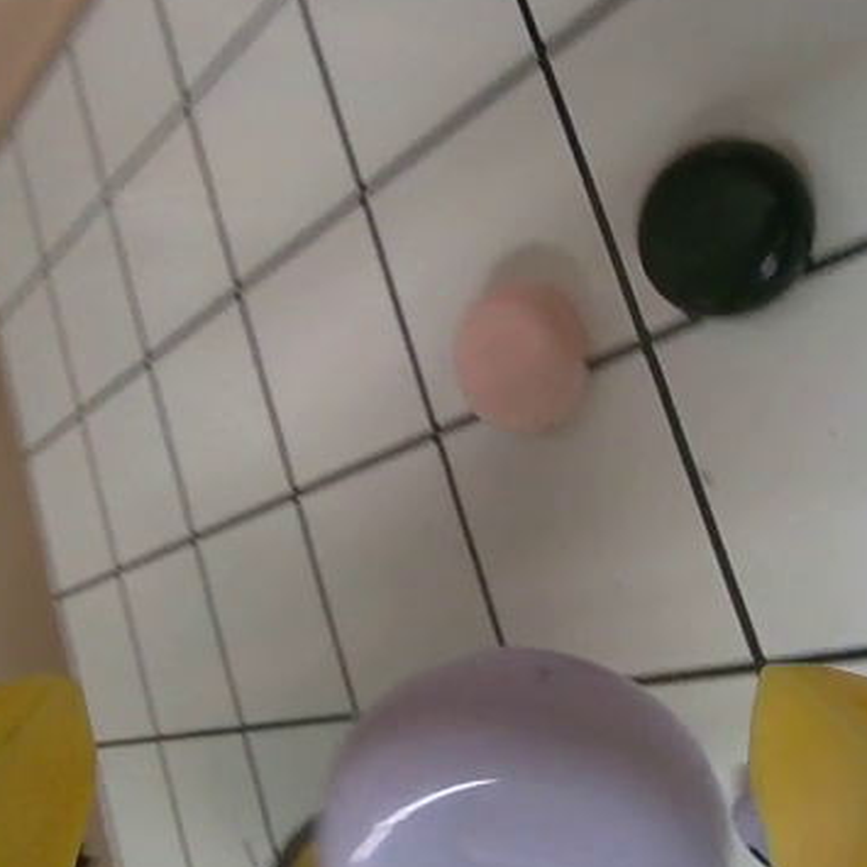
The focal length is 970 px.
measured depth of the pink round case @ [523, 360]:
308 mm
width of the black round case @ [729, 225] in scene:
46 mm
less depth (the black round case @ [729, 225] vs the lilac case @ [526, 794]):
The lilac case
